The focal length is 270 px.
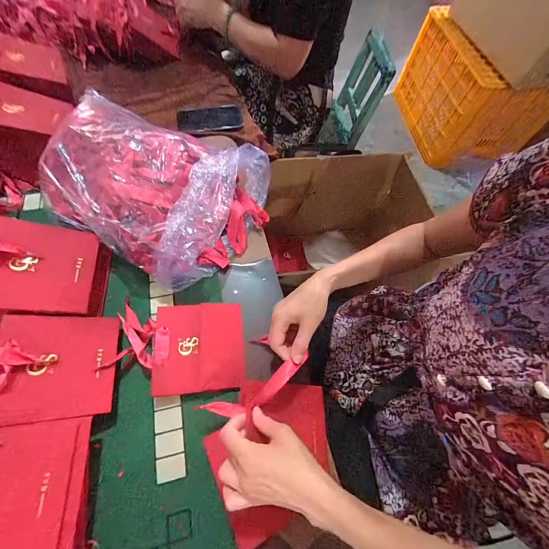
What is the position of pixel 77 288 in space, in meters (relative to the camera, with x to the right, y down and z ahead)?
(-0.310, 0.023, 0.423)

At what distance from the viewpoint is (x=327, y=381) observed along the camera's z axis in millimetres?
535

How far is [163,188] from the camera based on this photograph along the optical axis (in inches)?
17.45

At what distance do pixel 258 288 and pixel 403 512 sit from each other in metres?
0.412

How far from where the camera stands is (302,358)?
1.254 ft

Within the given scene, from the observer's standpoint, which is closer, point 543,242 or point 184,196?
point 543,242

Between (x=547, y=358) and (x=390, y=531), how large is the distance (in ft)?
0.721

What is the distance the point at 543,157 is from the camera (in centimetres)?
24.3

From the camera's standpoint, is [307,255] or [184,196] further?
[307,255]

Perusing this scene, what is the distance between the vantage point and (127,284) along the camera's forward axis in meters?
0.489

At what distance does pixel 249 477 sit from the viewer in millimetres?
289

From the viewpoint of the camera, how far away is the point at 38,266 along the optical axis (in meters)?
0.406

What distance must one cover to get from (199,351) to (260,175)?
35.4 centimetres

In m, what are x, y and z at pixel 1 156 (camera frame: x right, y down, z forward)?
(-0.526, -0.227, 0.520)

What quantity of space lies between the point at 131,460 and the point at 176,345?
6.43 inches

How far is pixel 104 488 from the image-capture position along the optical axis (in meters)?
0.364

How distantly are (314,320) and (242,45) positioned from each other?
0.849m

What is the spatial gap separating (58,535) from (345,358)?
0.463 metres

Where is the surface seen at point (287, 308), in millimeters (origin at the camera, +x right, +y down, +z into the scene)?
(18, 47, 378)

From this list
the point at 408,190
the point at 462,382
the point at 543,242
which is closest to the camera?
the point at 543,242

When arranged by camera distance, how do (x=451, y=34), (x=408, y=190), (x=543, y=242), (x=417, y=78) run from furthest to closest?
(x=417, y=78) > (x=451, y=34) > (x=408, y=190) > (x=543, y=242)

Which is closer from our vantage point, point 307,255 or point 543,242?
point 543,242

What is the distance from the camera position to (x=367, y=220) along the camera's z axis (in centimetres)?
105.6
